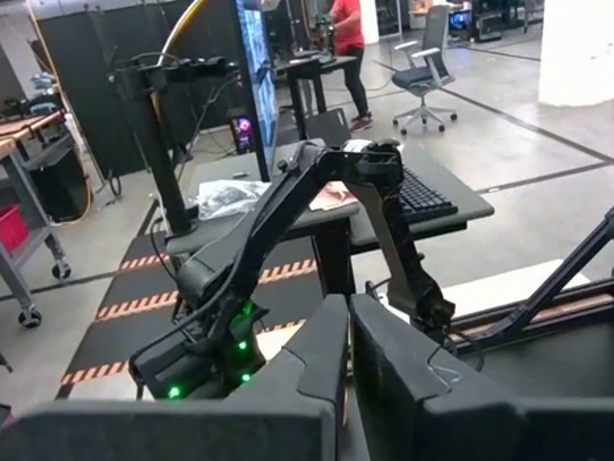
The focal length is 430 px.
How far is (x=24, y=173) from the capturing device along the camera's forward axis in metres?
2.879

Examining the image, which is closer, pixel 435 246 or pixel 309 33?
pixel 435 246

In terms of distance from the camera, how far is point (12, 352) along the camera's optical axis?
2436mm

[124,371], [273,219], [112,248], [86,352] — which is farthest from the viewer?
[112,248]

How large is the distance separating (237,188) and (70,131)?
4484mm

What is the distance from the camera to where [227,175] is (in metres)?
1.378

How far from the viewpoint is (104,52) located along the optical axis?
13.677ft

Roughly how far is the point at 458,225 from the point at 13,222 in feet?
9.280

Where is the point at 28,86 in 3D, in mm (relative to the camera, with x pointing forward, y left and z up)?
(4937, 3224, 1665)

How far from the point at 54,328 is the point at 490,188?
3017mm

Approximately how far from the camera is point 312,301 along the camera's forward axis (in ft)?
7.531

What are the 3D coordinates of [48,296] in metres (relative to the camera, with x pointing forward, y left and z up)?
(2.907, 1.771, -0.452)

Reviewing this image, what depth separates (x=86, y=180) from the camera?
14.552ft

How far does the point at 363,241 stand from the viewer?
1.012 meters

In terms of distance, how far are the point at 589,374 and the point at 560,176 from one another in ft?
9.261

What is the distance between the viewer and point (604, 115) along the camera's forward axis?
12.652 feet

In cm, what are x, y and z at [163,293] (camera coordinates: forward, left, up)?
(266.0, 89.7, -39.5)

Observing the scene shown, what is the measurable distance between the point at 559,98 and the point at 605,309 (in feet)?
14.070

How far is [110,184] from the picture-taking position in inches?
182.19

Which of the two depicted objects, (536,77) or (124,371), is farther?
(536,77)

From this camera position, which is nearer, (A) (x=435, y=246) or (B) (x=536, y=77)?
(A) (x=435, y=246)

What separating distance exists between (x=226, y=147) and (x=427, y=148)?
2.161 metres

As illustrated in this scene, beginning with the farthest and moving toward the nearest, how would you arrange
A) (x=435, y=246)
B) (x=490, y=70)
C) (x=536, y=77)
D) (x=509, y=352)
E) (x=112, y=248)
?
(x=490, y=70)
(x=536, y=77)
(x=112, y=248)
(x=435, y=246)
(x=509, y=352)
